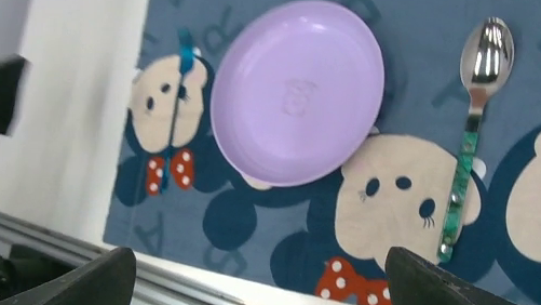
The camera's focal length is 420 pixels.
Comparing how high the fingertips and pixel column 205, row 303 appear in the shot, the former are higher.
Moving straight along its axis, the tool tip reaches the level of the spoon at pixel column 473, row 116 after 21 centimeters.
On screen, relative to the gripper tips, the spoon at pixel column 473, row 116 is higher.
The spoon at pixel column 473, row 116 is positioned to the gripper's right.
